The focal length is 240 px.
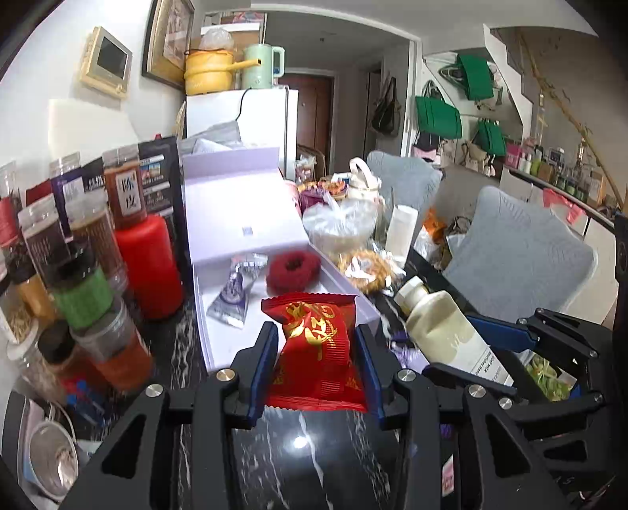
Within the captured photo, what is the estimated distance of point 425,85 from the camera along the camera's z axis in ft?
5.10

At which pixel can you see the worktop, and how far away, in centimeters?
(299,465), 17.4 centimeters

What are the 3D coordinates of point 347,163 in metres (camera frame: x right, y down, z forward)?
(0.494, -1.380, 3.450)

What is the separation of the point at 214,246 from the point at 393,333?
330mm

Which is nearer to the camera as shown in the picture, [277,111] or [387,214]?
[387,214]

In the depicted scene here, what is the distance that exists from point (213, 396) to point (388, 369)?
0.06 metres

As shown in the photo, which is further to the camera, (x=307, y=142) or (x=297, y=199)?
(x=307, y=142)

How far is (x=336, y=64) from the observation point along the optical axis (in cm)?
268.4

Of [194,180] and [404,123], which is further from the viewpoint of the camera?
[404,123]

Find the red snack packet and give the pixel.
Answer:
[314, 346]

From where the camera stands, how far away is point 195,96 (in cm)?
80.6

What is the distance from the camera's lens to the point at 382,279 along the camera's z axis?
411 millimetres

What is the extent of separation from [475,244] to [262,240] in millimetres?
612

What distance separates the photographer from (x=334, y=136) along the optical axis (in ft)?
11.82

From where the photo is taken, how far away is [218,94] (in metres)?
0.83

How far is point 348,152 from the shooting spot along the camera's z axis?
3.35 m

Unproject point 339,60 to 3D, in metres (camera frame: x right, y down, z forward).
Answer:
(0.337, -2.612, 2.478)

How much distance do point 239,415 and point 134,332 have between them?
243 millimetres

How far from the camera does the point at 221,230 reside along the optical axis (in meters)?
0.42
